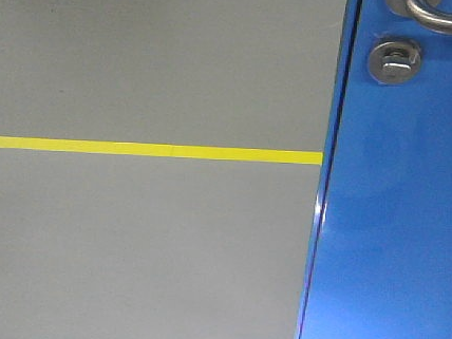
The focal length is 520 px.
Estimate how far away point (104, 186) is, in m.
1.662
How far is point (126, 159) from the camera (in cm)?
172.4
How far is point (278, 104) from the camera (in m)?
1.908
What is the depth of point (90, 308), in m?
1.395
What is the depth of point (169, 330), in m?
1.353
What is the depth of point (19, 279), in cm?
147.5
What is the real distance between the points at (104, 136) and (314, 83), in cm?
79.8
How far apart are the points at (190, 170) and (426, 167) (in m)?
1.124
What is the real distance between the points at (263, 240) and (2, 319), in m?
0.745
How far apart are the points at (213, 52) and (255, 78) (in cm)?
22.8
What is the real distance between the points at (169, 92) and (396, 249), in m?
1.353
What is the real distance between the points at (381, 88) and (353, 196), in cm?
19.0
